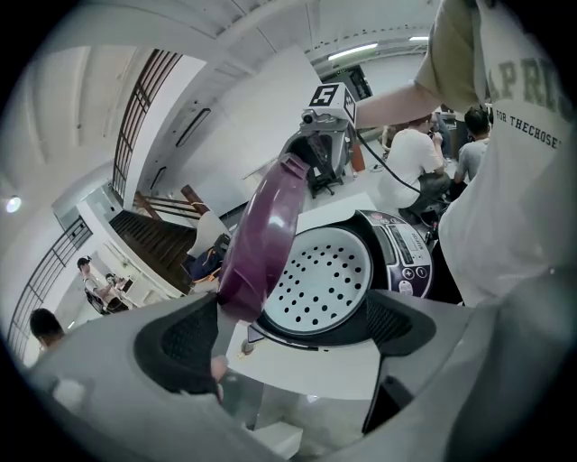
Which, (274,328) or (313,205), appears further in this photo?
(313,205)

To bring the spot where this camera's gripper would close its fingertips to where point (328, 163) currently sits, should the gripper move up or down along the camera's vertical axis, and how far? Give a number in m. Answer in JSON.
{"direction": "up", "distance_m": 0.150}

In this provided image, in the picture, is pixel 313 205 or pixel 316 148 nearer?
pixel 316 148

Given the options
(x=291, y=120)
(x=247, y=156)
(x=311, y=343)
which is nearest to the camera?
(x=311, y=343)

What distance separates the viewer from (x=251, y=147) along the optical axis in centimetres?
269.4

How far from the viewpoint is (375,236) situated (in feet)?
0.668

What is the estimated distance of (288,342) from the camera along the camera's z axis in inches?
7.19

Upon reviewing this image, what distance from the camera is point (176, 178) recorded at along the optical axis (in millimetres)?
3328

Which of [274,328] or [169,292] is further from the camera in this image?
[169,292]

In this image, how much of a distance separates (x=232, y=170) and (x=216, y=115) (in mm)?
1332

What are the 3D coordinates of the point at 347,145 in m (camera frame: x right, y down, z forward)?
(0.100, -0.143, 0.209)

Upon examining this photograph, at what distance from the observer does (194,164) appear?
3035 mm

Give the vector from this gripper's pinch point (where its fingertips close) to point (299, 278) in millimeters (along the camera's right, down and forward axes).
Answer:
(13, 64, 190)

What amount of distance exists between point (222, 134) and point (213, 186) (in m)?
1.445

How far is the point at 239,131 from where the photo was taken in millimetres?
2470

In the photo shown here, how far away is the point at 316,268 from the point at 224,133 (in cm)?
346.1

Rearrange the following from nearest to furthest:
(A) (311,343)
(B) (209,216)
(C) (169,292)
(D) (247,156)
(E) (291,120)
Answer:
(A) (311,343) → (B) (209,216) → (C) (169,292) → (E) (291,120) → (D) (247,156)

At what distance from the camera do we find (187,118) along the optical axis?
76.85 inches

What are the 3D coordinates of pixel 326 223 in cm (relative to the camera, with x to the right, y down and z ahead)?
(17.7, -1.9, 65.4)

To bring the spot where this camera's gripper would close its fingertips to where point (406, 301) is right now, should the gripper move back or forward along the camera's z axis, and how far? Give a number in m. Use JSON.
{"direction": "back", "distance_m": 0.060}

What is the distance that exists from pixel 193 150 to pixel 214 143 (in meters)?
0.688

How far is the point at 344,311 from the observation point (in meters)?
0.192

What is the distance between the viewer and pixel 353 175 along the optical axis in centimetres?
246.7

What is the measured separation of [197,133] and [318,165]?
149.97 inches

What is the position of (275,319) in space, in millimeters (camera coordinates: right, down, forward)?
(-31, 188, 243)

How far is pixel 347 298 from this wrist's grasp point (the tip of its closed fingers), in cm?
15.7

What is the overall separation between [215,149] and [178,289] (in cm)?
303.6
